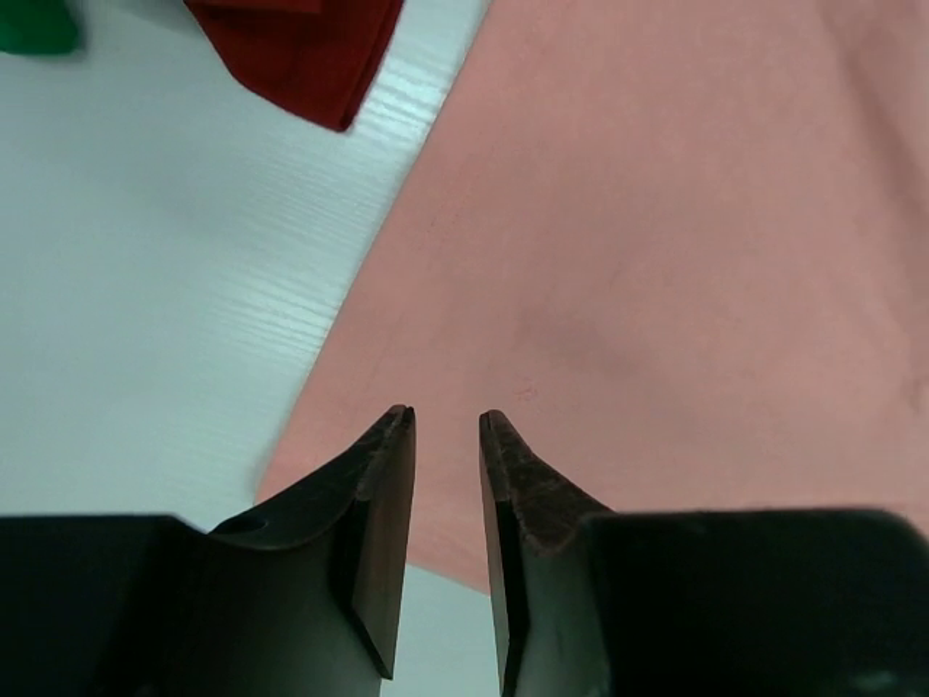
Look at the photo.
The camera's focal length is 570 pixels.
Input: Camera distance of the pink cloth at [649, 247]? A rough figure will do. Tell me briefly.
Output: From the lens, the pink cloth at [649, 247] is about 22 cm away.
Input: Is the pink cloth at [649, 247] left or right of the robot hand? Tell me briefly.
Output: Relative to my fingers, the pink cloth at [649, 247] is on my right.
